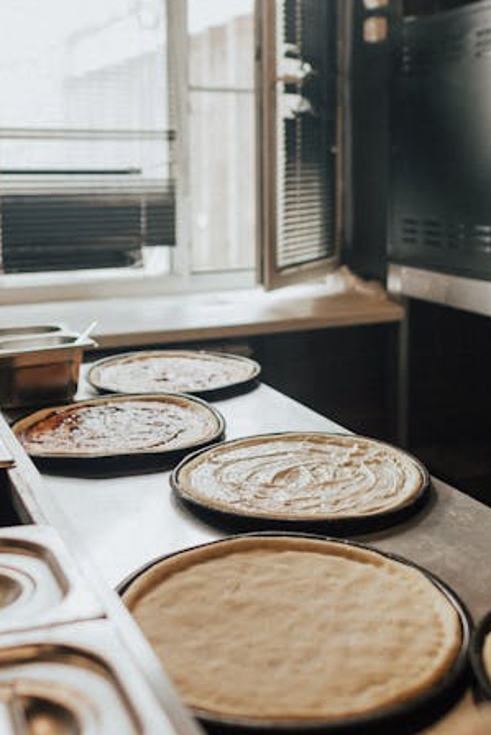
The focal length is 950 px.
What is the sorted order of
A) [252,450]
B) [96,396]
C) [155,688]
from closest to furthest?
[155,688]
[252,450]
[96,396]

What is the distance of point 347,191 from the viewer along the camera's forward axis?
4.18m

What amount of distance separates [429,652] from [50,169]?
9.65 ft

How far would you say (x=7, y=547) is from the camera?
1.20 meters

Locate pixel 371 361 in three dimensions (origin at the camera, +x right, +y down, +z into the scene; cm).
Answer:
(49, -2, 367)

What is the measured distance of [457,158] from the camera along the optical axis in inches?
124

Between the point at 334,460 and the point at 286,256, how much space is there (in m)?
1.83

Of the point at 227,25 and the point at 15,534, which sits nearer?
the point at 15,534

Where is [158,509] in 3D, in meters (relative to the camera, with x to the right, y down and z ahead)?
(-0.14, 0.23, 1.56)

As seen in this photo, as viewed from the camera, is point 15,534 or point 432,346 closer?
point 15,534

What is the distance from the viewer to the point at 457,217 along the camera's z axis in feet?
10.4

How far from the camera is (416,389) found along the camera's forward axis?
3.70m

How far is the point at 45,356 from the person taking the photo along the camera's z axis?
84.4 inches

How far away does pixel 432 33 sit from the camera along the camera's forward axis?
3.26 meters

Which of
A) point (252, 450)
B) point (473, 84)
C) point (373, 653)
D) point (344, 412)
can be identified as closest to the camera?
point (373, 653)

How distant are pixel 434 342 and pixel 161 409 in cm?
188

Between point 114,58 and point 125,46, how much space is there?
7cm

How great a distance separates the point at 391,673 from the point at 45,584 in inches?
15.5

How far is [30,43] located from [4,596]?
2.85m

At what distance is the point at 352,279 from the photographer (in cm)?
415

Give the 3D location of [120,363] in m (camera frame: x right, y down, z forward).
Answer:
(-0.34, -0.01, 2.59)

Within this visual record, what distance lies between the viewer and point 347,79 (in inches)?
161

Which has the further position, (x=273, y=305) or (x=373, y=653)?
(x=273, y=305)
